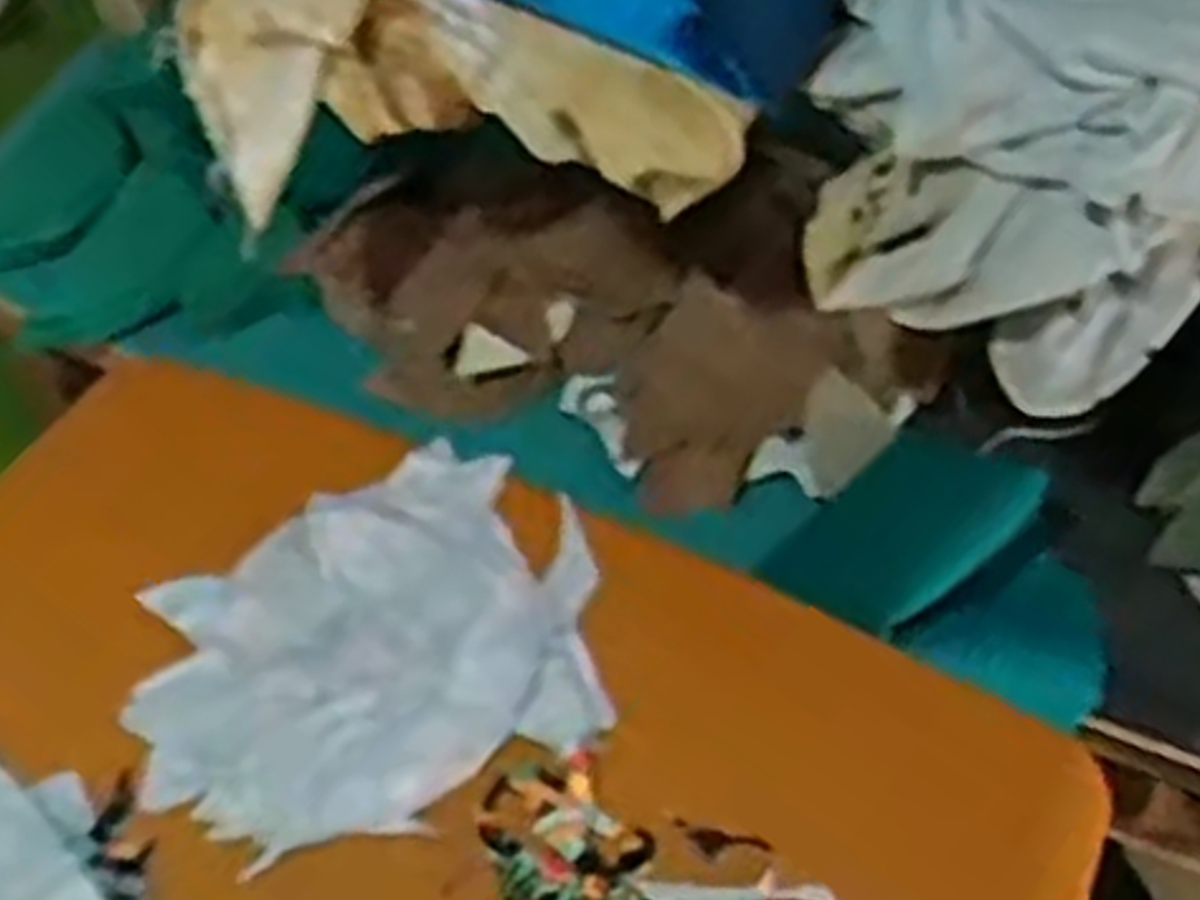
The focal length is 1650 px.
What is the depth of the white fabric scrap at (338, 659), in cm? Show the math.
Opposite edges: (141, 784), (594, 556)
True size: about 19.9 cm
Apparent size = sqrt((594 - 141)^2 + (784 - 556)^2) = 507 px
Depth = focal length * true size / apparent size = 1650 * 19.9 / 507 = 64.8 cm
